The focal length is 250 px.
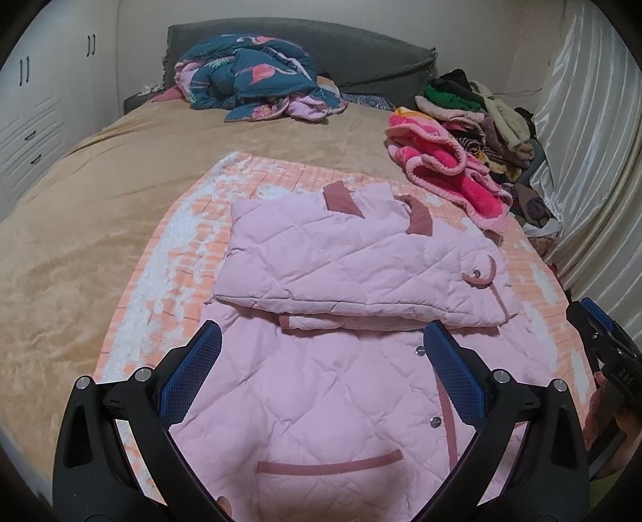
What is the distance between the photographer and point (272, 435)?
18.6cm

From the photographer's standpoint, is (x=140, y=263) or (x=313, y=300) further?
(x=140, y=263)

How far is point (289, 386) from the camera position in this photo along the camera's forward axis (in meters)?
0.225

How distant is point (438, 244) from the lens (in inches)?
14.23

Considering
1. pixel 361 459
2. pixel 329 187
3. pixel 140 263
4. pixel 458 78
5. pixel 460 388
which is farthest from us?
pixel 458 78

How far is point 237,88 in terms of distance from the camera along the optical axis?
83.1cm

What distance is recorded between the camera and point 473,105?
1.232 m

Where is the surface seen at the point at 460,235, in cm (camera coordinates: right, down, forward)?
(30.1, -4.4, 46.5)

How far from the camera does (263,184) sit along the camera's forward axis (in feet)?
1.722

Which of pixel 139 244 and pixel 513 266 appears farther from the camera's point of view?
pixel 513 266

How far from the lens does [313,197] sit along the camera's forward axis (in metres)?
0.459

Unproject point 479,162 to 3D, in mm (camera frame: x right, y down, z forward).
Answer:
(572, -336, 700)

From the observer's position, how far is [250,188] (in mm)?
505

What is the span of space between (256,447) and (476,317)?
12.56 inches

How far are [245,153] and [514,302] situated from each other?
0.705 meters

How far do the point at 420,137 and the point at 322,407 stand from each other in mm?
804

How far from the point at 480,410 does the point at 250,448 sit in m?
0.210
